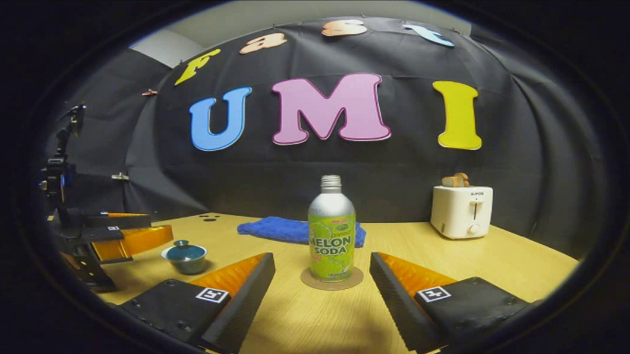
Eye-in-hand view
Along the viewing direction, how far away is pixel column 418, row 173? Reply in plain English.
From the lens, pixel column 418, row 173 is about 559 millimetres away.
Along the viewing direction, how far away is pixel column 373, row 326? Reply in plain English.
From the lens, pixel column 373, row 326 is about 144 millimetres away.
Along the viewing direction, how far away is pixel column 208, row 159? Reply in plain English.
From the lens, pixel column 208, row 159 is about 657 millimetres away.
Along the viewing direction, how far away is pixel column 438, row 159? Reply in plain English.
From the lens, pixel column 438, row 159 is about 531 millimetres away.
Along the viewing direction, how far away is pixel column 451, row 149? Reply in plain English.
From the lens, pixel column 451, row 149 is about 509 millimetres away.
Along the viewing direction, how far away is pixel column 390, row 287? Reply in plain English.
From the lens, pixel column 390, row 287 is about 96 millimetres away.
